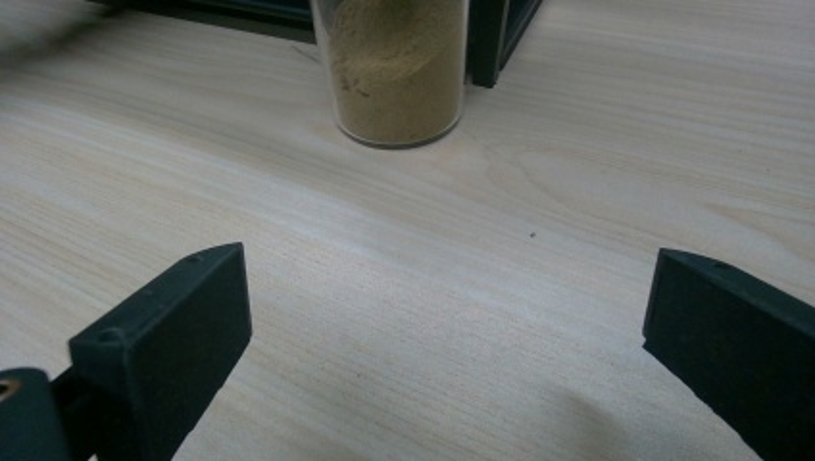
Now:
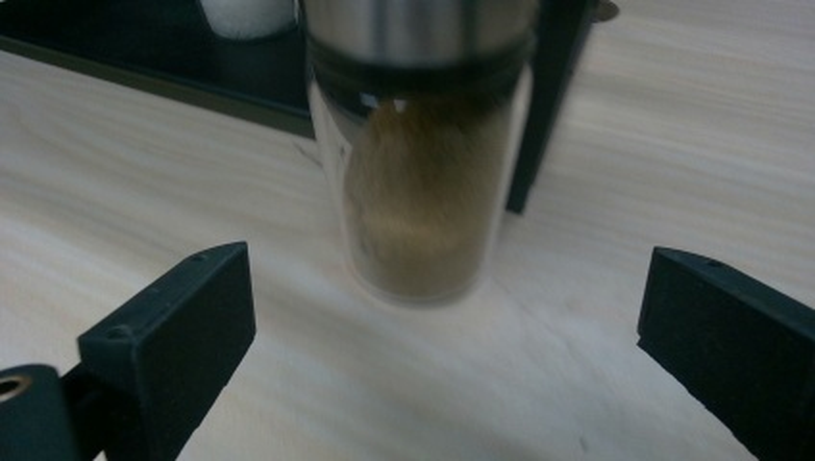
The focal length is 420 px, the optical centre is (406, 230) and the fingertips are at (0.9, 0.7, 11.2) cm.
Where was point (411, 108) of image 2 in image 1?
out of view
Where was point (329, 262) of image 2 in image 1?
[320, 123]
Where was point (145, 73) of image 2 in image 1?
out of view
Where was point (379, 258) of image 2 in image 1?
[359, 91]
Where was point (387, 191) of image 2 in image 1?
[365, 38]
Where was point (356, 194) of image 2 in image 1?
[341, 48]
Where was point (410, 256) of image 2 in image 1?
[384, 86]
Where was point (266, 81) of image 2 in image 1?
out of view
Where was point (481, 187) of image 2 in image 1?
[444, 22]
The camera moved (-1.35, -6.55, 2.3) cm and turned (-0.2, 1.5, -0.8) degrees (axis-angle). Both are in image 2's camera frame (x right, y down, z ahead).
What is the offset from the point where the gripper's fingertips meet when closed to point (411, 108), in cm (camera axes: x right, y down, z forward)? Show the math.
Match in image 1: out of view, so can't triangulate
Depth: about 11.2 cm
Right of the camera = (x - centre x) * depth / focal length = (411 - 406) * 11.2 / 420 = 0.1 cm
Down from the camera = (y - centre y) * depth / focal length = (108 - 230) * 11.2 / 420 = -3.3 cm
Offset = (right, down, depth) - fingertips = (0.1, -3.3, 11.2) - (0.9, 0.7, 11.2) = (-0.8, -4.0, 0.0) cm
Would the fingertips close on that exact spot? no
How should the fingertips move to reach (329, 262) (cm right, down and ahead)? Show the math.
Match in image 1: (320, 123)
Lens distortion: small
With the camera's turn undone = (320, 123) rotated by (0.2, -1.5, 0.8) degrees = (310, 120)
Parallax in y = 120 - 262 = -142 px
Pixels from centre = 120 - 230 = -110 px
Depth = (focal length * move down - pixels from centre * move ahead) / parallax = (420 * (-6.55) - (-110) * 2.3) / (-142) = (-2751 - (-253)) / (-142) = -2498 / (-142) = 17.6 cm
Right of the camera = (x - centre x) * depth / focal length = (329 - 406) * 17.6 / 420 = -3.2 cm
Down from the camera = (y - centre y) * depth / focal length = (262 - 230) * 17.6 / 420 = 1.3 cm
Offset = (right, down, depth) - fingertips = (-3.2, 1.3, 17.6) - (0.9, 0.7, 11.2) = (-4.1, 0.6, 6.4) cm
Would the fingertips close on that exact spot? no
